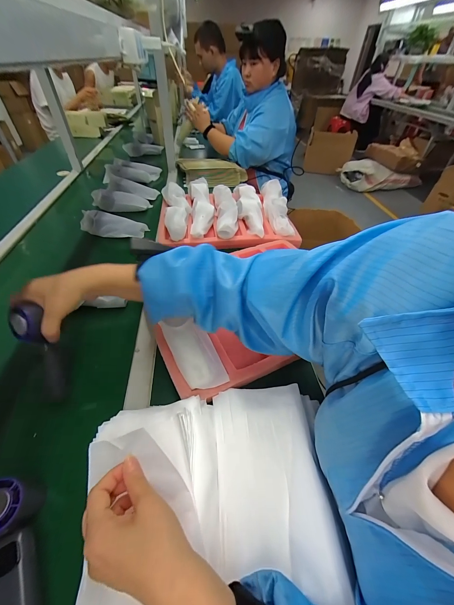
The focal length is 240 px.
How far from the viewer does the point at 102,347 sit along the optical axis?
62.4 cm

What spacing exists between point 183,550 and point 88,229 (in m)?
0.76

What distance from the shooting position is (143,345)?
0.47 m

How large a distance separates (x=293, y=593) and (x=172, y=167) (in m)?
1.46

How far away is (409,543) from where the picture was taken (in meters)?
0.17

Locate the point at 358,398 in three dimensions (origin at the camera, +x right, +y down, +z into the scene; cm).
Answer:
(12.3, 9.0, 22.8)

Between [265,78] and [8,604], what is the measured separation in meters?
1.56

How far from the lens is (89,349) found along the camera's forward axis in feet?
2.00

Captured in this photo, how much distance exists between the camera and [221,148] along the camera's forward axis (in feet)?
4.05

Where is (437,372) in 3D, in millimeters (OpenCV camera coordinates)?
(140, 46, 162)

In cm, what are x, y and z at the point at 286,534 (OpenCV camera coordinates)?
(6.3, 25.1, 26.2)

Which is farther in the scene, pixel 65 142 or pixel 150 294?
pixel 65 142

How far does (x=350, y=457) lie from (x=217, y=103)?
193.5 centimetres

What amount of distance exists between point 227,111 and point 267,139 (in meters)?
0.70

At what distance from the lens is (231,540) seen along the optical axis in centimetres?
25.1

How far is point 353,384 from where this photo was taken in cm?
25.7

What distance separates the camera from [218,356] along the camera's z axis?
421mm

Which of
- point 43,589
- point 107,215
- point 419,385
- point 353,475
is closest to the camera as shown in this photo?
point 419,385

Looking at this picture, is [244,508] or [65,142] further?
[65,142]

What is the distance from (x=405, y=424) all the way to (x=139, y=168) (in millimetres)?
1144

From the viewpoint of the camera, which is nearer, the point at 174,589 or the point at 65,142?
the point at 174,589

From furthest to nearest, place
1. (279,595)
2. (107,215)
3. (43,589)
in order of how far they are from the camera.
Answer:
(107,215) > (43,589) > (279,595)

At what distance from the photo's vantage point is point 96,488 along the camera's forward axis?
0.782 ft
